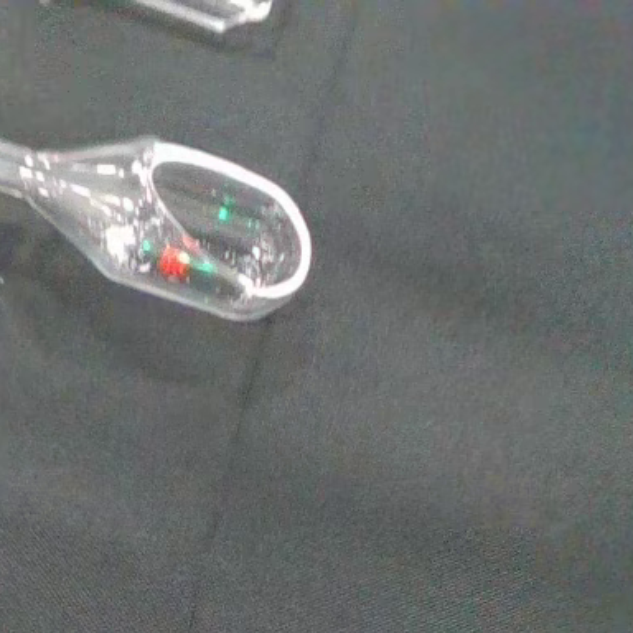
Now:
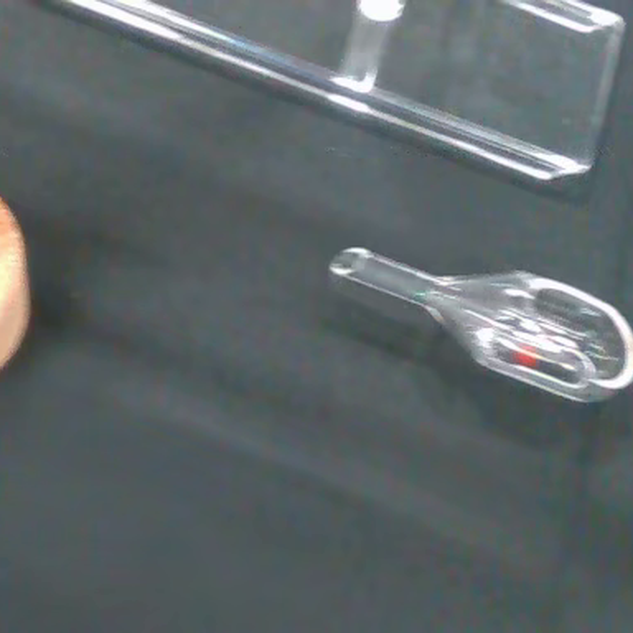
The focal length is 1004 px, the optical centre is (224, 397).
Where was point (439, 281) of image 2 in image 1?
[35, 155]
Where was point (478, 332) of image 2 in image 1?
[102, 230]
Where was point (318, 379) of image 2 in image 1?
out of view
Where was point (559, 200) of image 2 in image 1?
[240, 58]
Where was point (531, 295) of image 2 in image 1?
[166, 174]
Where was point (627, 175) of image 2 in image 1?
[328, 25]
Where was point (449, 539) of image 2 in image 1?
[42, 525]
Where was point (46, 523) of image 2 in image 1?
out of view
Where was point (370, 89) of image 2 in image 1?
out of view
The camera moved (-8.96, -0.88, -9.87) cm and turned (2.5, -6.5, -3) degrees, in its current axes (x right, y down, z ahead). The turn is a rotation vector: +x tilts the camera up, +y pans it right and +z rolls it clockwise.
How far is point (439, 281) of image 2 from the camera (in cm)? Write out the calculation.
In image 1: (35, 155)
Lens distortion: small
Corrected for the turn = (35, 155) rotated by (-2.5, 6.5, 3) degrees = (164, 198)
Parallax in x = 164 - 439 = -275 px
Pixels from centre = 164 - 224 = -60 px
Depth = (focal length * move right - pixels from centre * move ahead) / parallax = (1004 * (-8.96) - (-60) * (-9.87)) / (-275) = (-8995.84 - 592.2) / (-275) = -9588.04 / (-275) = 34.9 cm
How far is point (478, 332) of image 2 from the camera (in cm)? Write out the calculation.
In image 1: (102, 230)
Lens distortion: small
Corrected for the turn = (102, 230) rotated by (-2.5, 6.5, 3) degrees = (224, 273)
Parallax in x = 224 - 478 = -254 px
Pixels from centre = 224 - 224 = 0 px
Depth = (focal length * move right - pixels from centre * move ahead) / parallax = (1004 * (-8.96) - 0 * (-9.87)) / (-254) = (-8995.84 - 0) / (-254) = -8995.84 / (-254) = 35.4 cm
